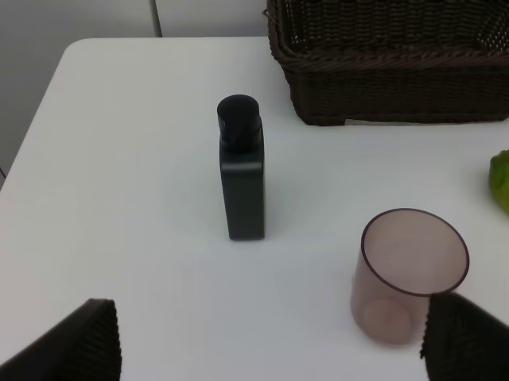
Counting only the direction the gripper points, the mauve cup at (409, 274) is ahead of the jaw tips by twenty-one centimetres.
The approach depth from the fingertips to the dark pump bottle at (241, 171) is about twenty-three centimetres.
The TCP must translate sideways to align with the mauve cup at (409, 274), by eleven centimetres to the right.
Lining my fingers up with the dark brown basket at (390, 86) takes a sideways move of thirteen centimetres to the right.
